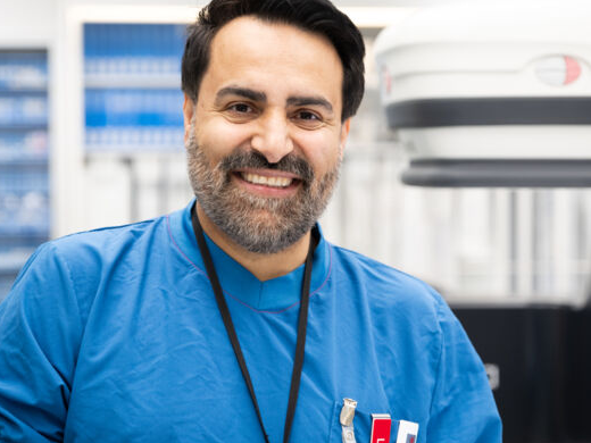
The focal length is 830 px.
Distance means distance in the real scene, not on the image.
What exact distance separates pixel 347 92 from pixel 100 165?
320cm

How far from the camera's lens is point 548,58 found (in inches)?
46.3

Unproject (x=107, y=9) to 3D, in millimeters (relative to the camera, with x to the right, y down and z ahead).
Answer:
(-920, -1039, 4169)

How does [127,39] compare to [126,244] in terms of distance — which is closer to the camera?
[126,244]

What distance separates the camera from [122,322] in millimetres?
1152

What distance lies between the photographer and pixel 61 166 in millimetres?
4142

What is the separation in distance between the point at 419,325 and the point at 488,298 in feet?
2.38

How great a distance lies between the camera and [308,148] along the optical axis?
1.16 meters

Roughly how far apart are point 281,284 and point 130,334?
235 millimetres

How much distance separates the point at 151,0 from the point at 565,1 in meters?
3.18

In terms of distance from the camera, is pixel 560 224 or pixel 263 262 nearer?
pixel 263 262

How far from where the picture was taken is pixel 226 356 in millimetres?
1161

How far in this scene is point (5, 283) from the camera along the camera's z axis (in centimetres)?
460

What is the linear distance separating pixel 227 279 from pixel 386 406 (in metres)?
0.30

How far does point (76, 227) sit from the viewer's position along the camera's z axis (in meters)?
4.18

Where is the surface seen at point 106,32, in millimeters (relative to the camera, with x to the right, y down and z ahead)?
(-969, -971, 4362)

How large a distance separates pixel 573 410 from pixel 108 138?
10.2 feet

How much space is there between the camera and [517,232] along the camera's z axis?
382 cm

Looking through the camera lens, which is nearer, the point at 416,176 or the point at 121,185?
the point at 416,176

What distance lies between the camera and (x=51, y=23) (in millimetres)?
4658

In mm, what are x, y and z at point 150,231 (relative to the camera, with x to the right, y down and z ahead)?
(-219, 15, 1281)
